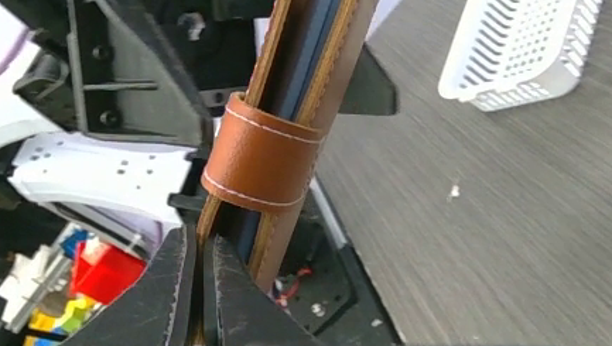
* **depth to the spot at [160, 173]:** 55 centimeters.
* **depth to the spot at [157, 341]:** 8 centimeters.
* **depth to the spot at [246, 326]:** 8 centimeters.
